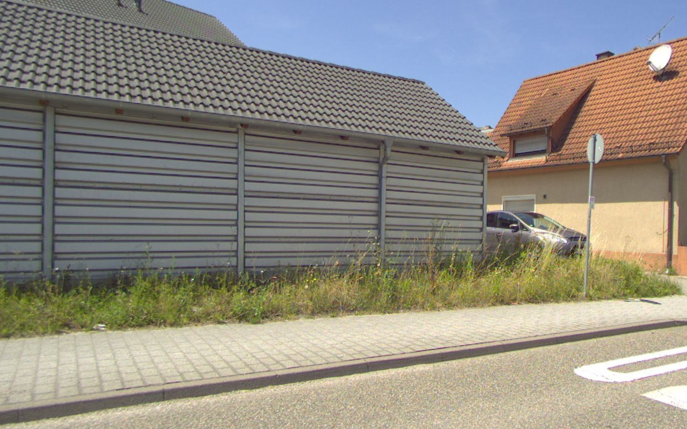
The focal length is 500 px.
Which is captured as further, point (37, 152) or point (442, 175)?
point (442, 175)

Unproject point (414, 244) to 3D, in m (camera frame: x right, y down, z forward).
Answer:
(1.44, 0.58, 10.02)

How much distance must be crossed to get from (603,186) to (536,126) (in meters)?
3.78

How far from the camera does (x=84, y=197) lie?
24.7 ft

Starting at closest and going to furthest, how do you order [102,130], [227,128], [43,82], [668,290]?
1. [43,82]
2. [102,130]
3. [227,128]
4. [668,290]

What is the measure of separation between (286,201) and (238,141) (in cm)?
128

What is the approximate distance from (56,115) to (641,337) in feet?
28.9

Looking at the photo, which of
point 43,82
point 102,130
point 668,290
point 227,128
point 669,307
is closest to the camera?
point 43,82

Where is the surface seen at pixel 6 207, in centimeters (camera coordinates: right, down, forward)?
(-455, -9, 705)

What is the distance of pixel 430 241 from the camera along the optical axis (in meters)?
10.2

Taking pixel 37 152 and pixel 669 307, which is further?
pixel 669 307

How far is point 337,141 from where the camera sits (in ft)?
30.8

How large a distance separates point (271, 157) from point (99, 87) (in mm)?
2728

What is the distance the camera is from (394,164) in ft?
32.6

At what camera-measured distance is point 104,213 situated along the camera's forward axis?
24.9 feet

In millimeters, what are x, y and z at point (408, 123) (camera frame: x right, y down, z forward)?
(1337, -1783, 10231)

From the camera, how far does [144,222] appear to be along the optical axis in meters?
7.88

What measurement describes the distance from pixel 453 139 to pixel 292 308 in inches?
201

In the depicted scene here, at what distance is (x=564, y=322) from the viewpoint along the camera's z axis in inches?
288

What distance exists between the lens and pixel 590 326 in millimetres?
7083

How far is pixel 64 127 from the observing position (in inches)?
294

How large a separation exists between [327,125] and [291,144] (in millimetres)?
745
